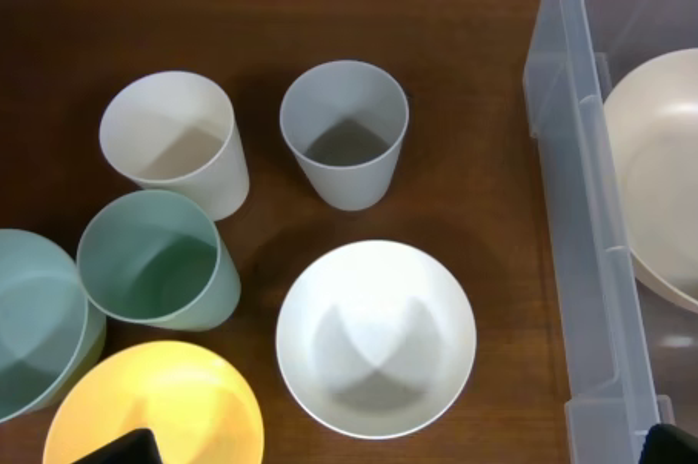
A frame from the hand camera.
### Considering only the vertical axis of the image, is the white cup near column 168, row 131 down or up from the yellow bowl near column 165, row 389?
up

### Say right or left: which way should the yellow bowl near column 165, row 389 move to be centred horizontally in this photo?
right

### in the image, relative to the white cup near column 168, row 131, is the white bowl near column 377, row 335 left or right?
right

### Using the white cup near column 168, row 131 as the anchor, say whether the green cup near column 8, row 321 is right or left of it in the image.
left

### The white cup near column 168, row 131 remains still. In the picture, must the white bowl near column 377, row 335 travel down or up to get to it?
up

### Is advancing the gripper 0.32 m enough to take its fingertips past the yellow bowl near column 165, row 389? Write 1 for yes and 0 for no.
1

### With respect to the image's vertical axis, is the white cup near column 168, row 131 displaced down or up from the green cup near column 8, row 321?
up

